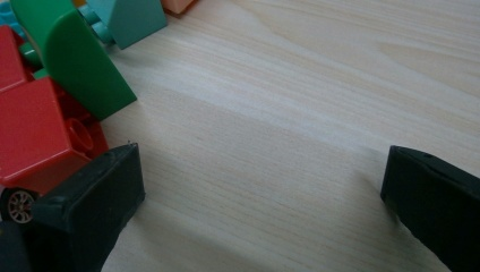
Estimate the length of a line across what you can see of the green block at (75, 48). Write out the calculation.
Physical size ≈ 2.0 cm
Edge pixels: (43, 70), (95, 35)
Apparent size = sqrt((95 - 43)^2 + (70 - 35)^2) = 63 px
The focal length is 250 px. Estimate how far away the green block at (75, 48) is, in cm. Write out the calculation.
Depth = focal length * physical size / apparent size = 250 * 2.0 / 63 = 7.9 cm
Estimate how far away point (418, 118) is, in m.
0.111
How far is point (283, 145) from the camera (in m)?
0.105
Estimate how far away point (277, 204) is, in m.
0.095
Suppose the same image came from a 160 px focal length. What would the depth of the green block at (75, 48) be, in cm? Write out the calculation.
Depth = focal length * physical size / apparent size = 160 * 2.0 / 63 = 5.1 cm
